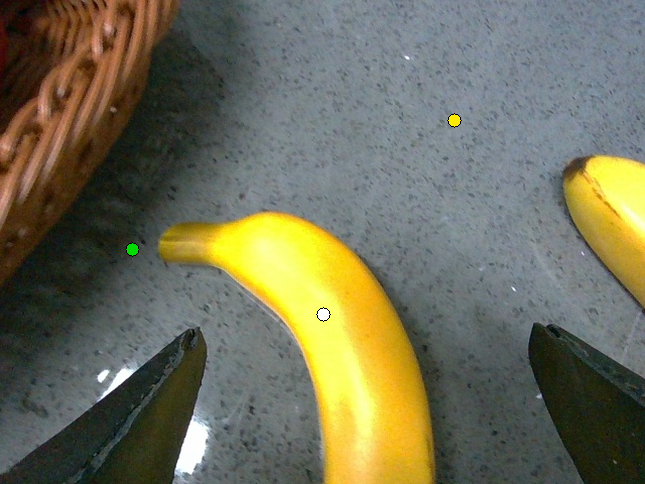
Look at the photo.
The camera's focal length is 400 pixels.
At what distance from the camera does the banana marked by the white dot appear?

5.1 inches

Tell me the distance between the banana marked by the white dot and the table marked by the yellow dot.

5.2 inches

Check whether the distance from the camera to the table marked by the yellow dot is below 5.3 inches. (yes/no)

No

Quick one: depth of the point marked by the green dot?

6.9 inches

